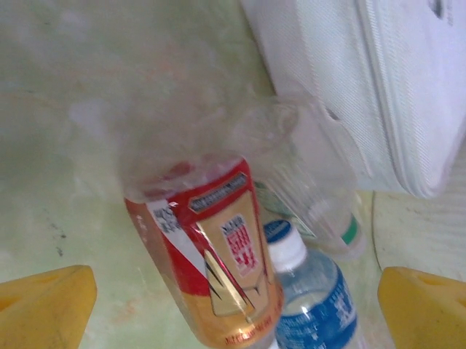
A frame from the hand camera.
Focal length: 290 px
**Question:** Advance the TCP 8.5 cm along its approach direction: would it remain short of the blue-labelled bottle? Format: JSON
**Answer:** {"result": false}

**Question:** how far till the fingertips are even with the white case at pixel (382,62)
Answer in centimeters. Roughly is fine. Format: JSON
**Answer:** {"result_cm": 11}

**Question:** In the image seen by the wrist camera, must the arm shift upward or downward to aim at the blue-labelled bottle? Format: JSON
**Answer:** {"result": "down"}

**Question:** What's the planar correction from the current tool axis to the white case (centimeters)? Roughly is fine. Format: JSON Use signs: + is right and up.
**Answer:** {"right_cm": 8, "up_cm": 5}

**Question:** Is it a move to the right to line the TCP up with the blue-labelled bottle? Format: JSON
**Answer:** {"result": true}

